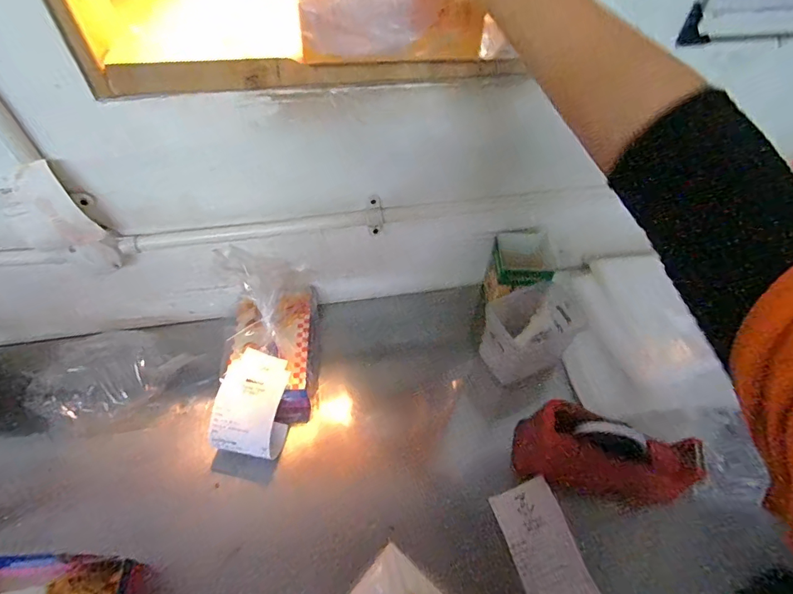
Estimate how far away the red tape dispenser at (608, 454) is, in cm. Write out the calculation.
Edge pixels: (513, 431), (704, 479)
Real size ≈ 24.2 cm
Apparent size = √((704 − 513)² + (479 − 431)²) = 197 px
Focal length ≈ 430 px
Distance from the camera = focal length × real size ÷ apparent size = 430 × 24.2 ÷ 197 = 52.8 cm
